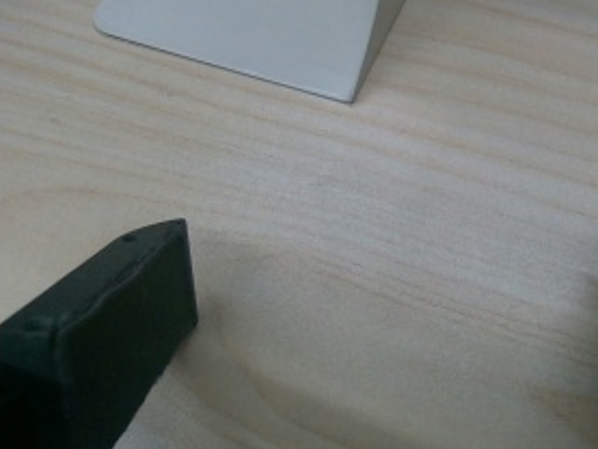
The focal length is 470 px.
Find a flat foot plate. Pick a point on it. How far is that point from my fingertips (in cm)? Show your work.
Where the fingertips would meet: at (407, 243), depth ≈ 11.2 cm
Flat foot plate: at (257, 14), depth ≈ 13.7 cm
Forward = object depth - fingertip depth = 13.7 - 11.2 = 2.5 cm
Right of the fingertips ≈ -4.2 cm
Down from the fingertips ≈ -6.5 cm
Total distance = √(forward² + right² + down²) = √(2.5² + (-4.2)² + (-6.5)²) = 8.1 cm
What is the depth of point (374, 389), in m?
0.09
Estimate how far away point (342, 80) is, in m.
0.13
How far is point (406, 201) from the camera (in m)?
0.11
